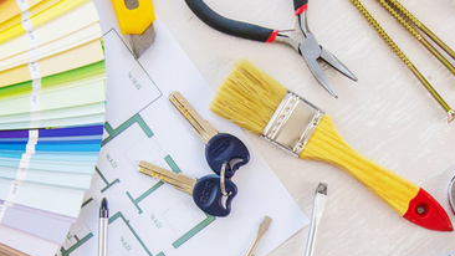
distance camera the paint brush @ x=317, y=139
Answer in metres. Roughly 0.743 m.
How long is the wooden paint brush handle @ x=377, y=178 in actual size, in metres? Roughly 0.125 m.
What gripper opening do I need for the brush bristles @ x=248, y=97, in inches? Roughly 2.1 in.
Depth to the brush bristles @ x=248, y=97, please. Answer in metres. Roughly 0.736 m.
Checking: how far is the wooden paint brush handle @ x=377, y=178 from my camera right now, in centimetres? Roughly 74.0 cm.
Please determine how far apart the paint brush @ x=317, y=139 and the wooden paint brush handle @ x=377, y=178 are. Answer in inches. Roughly 2.1 in.
